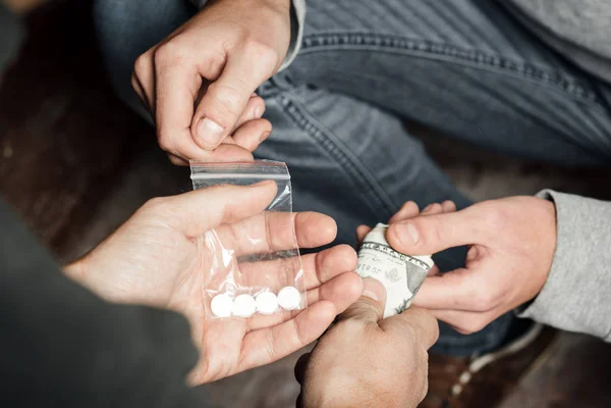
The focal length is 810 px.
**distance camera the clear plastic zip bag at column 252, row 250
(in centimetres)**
Depth: 49 cm.

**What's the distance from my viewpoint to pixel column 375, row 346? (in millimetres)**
The depth is 421 mm.

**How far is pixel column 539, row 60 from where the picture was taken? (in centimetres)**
Approximately 56 cm.

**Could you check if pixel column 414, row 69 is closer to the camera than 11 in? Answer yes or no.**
No

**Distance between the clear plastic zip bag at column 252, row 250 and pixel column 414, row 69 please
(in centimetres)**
Looks like 18 cm.

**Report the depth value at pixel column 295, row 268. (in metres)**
0.47 m, roughly.

